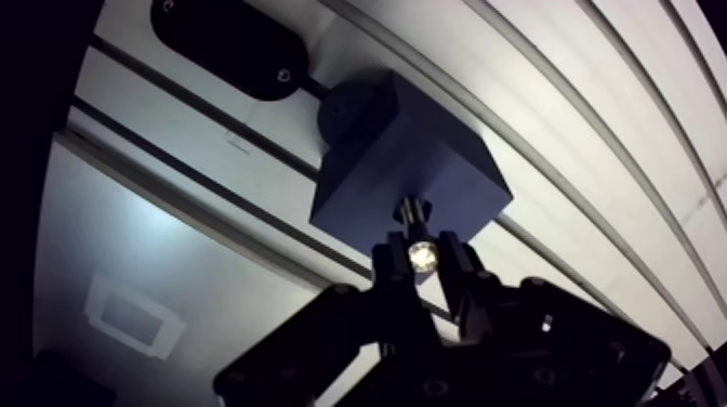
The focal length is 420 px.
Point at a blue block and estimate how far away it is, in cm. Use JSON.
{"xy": [411, 162], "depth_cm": 18.9}
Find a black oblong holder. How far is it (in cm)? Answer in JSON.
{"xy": [227, 50], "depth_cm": 21.6}
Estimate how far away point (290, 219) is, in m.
0.295
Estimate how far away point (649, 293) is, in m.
0.333
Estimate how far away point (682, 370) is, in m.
0.431
